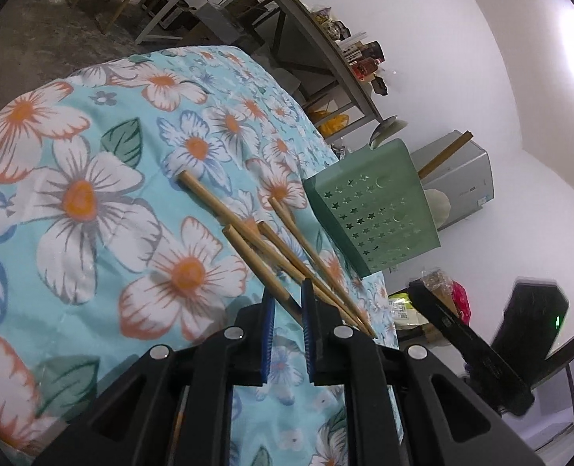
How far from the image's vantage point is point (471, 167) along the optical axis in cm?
162.4

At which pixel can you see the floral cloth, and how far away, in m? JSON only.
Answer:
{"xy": [90, 197], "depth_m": 0.072}

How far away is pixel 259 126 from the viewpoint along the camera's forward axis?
0.712 feet

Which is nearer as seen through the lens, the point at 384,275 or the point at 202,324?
the point at 202,324

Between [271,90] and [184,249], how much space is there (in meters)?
0.36

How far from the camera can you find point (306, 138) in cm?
41.4

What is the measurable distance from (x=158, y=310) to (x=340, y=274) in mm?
207

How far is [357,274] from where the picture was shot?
0.36 meters

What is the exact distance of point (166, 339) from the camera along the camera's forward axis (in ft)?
0.27

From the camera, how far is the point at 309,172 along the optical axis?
341mm

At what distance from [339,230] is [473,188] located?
2246mm

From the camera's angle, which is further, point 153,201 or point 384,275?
point 384,275

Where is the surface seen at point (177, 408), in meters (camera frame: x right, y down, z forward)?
(-0.036, 0.058, 0.058)

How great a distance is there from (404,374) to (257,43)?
1.95m

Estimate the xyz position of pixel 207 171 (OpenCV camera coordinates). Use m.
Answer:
(-0.048, -0.037, 0.137)

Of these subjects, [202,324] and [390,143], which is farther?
[390,143]

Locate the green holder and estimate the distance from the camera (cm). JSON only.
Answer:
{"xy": [373, 213], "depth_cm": 29.3}

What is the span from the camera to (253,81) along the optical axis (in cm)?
31.9

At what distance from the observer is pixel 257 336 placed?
81 mm
